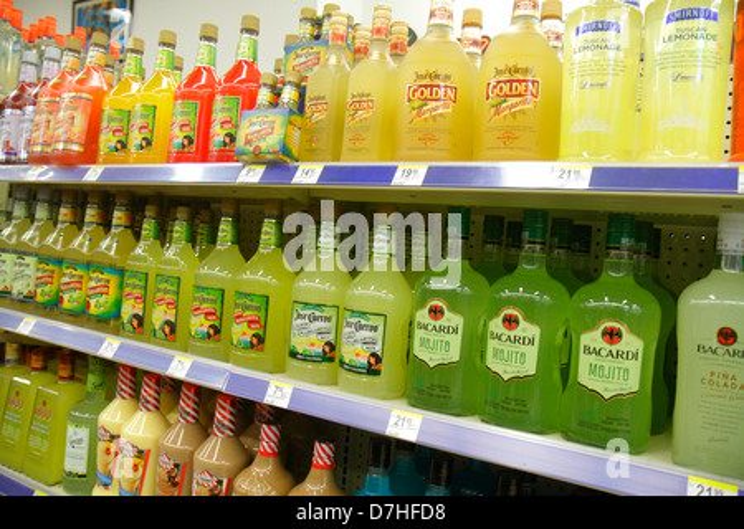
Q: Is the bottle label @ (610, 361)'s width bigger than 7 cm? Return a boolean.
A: True
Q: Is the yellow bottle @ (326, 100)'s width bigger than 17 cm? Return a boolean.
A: False
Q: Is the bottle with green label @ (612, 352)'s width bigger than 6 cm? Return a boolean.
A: True
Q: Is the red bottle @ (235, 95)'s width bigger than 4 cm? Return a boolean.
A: True
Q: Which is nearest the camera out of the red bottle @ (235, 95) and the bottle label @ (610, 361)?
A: bottle label
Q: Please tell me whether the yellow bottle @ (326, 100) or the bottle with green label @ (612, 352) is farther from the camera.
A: yellow bottle
